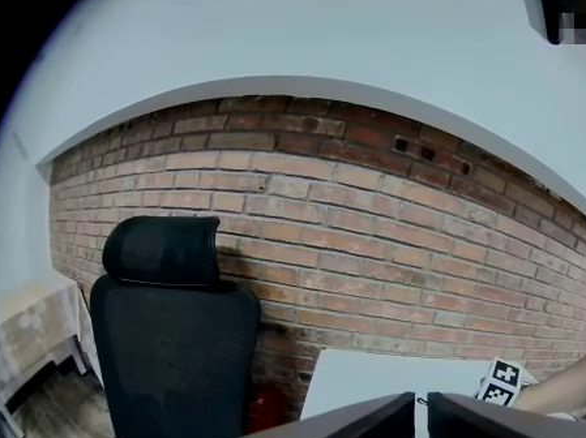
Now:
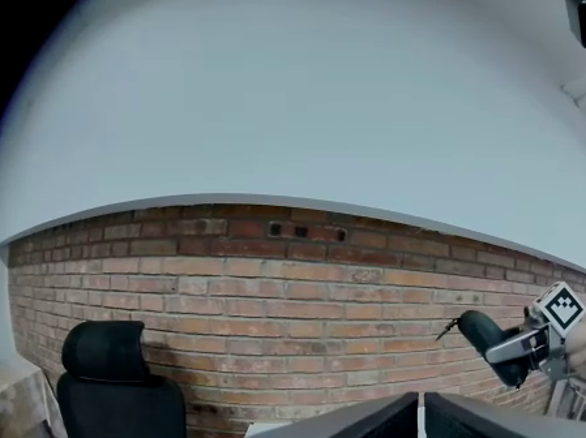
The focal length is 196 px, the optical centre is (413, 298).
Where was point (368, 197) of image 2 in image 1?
[518, 136]
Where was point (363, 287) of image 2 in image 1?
[475, 226]
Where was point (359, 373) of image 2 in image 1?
[448, 313]
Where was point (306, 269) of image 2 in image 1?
[426, 193]
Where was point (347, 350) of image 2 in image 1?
[445, 287]
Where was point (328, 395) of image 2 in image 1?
[412, 330]
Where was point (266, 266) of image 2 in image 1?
[384, 181]
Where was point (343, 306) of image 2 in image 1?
[453, 242]
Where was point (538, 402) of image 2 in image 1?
hidden
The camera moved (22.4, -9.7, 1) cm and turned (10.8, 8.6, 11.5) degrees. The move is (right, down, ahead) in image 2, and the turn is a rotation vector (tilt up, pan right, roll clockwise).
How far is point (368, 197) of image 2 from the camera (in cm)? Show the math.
Same point in image 1: (518, 136)
Lens distortion: too large to triangulate
Depth by eye ≈ 44.7 cm
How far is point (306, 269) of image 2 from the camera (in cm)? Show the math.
Same point in image 1: (426, 193)
Lens distortion: too large to triangulate
Depth by eye ≈ 53.5 cm
